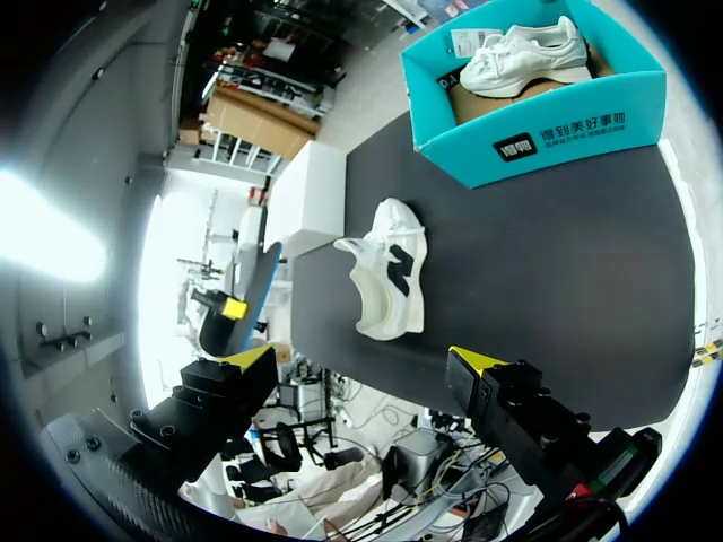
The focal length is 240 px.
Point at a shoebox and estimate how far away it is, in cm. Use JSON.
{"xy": [531, 131], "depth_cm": 20.8}
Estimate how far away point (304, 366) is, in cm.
219.7
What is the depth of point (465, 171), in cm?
33.2
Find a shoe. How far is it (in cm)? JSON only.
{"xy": [389, 282], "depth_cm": 41.6}
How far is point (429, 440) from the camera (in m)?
0.936
